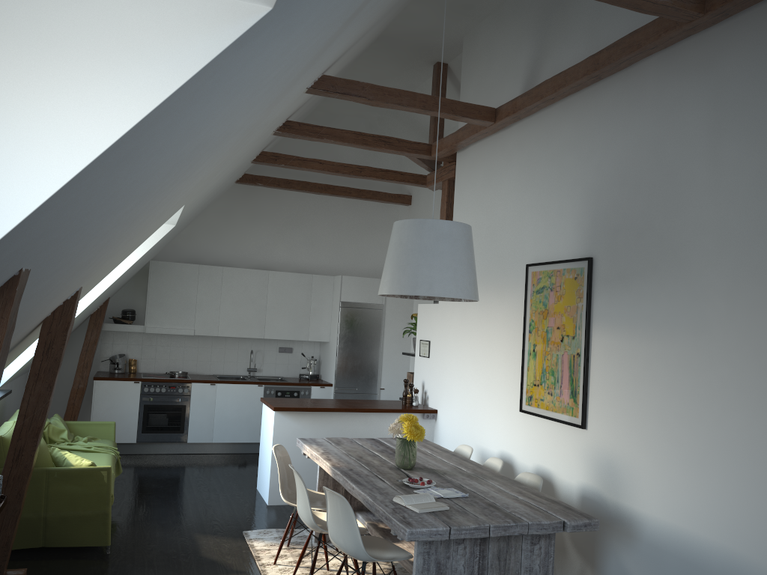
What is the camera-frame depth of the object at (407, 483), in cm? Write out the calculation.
Edge pixels: (402, 480), (427, 484)
True size across the view ~ 15.6 cm
Size in the image = sqrt((427 - 402)**2 + (484 - 480)**2) = 25 px
Focal length ~ 660 px
Depth = focal length * true size / size in the image = 660 * 15.6 / 25 = 411.8 cm
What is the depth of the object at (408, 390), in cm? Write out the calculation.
Edge pixels: (408, 379), (406, 406)
True size across the view ~ 28.2 cm
Size in the image = sqrt((408 - 406)**2 + (406 - 379)**2) = 27 px
Depth = focal length * true size / size in the image = 660 * 28.2 / 27 = 689.3 cm
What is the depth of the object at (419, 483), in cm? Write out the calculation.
Edge pixels: (402, 481), (435, 481)
True size across the view ~ 20.4 cm
Size in the image = 435 - 402 = 33 px
Depth = focal length * true size / size in the image = 660 * 20.4 / 33 = 408.0 cm
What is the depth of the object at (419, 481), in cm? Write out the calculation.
Edge pixels: (403, 482), (435, 482)
True size across the view ~ 19.5 cm
Size in the image = 435 - 403 = 32 px
Depth = focal length * true size / size in the image = 660 * 19.5 / 32 = 402.2 cm
